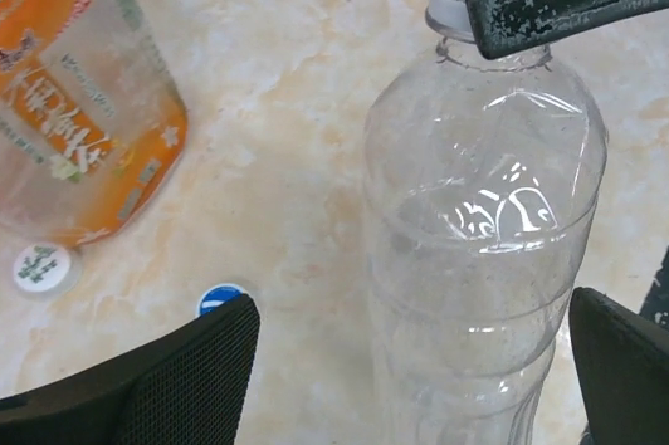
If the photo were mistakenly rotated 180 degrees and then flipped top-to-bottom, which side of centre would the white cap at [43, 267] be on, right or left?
Right.
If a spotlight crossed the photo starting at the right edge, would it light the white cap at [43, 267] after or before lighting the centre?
After.
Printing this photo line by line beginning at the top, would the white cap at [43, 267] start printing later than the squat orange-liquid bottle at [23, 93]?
Yes.
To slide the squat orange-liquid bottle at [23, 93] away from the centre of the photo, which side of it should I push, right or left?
Right.
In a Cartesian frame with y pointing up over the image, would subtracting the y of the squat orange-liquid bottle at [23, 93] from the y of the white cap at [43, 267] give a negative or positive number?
Negative.
